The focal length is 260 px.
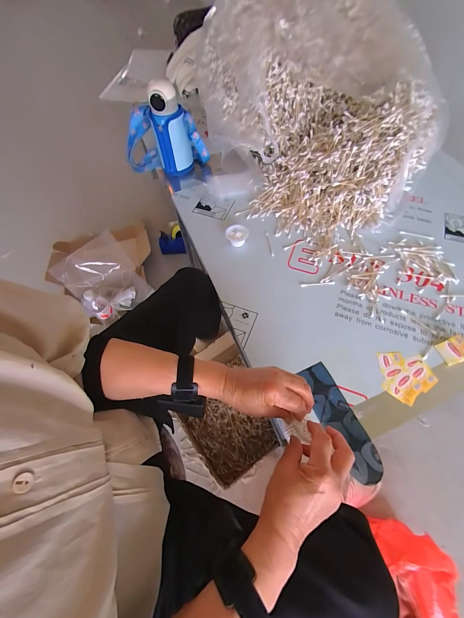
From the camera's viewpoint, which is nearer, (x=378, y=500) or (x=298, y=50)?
(x=298, y=50)

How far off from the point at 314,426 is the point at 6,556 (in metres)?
0.30

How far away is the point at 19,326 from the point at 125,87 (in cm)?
128.4

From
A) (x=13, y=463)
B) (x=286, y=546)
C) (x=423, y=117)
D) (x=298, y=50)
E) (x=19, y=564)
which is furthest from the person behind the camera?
(x=298, y=50)

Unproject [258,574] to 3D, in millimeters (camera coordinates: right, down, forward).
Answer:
(25, 249, 247)

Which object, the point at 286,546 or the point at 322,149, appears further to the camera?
the point at 322,149

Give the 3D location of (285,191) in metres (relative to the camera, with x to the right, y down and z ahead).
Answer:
(0.138, -0.304, 0.682)

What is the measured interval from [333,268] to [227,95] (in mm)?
544

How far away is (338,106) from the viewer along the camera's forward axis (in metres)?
0.68

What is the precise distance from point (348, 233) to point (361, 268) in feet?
0.33

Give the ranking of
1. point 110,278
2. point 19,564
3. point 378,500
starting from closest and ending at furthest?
point 19,564 < point 378,500 < point 110,278

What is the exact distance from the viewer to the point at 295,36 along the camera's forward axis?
0.60 meters

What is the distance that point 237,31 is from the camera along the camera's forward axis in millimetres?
607

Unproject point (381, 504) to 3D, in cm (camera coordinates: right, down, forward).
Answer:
(42.7, 56.0, 75.6)

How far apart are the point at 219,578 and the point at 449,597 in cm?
64.7

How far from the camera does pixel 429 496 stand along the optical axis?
75.3cm

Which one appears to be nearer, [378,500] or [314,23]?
[314,23]

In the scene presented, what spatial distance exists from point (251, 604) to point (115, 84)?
5.092 ft

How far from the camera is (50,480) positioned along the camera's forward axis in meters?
0.18

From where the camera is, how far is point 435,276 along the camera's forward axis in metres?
0.56

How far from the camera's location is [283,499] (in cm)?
28.4

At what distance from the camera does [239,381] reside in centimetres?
35.8

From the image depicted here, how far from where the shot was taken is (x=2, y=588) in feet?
0.47
